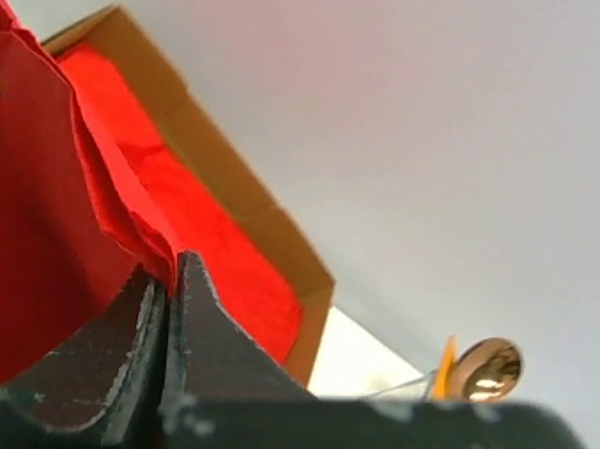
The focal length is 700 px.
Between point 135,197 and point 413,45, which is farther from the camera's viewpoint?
point 413,45

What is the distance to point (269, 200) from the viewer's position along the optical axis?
0.403m

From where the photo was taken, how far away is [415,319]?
546 mm

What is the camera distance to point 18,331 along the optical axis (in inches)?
10.27

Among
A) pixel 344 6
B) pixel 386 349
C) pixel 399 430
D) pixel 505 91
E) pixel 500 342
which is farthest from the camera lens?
pixel 386 349

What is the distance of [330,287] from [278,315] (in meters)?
0.042

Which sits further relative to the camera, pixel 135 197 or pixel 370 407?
pixel 135 197

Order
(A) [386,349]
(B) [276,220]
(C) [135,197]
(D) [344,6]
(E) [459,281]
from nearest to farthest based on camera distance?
(C) [135,197] → (D) [344,6] → (B) [276,220] → (E) [459,281] → (A) [386,349]

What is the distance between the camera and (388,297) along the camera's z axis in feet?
1.739

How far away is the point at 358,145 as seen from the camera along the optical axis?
0.418m

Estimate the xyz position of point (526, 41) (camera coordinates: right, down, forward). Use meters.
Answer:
(0.110, -0.090, 0.354)

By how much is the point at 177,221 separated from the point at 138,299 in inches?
10.23

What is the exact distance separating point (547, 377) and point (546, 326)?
7.3 centimetres

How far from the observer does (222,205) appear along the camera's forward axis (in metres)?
0.404

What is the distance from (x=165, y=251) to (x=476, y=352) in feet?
1.214

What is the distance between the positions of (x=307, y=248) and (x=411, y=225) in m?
0.087

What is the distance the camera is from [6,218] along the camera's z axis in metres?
0.276

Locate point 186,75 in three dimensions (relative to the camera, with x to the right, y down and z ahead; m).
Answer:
(-0.065, -0.085, 0.390)

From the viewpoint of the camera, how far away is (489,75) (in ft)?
1.218

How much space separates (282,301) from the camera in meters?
0.404

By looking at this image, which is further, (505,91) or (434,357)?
(434,357)

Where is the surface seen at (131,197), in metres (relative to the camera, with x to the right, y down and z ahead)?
(-0.033, -0.005, 0.134)

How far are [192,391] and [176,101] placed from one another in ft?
1.051
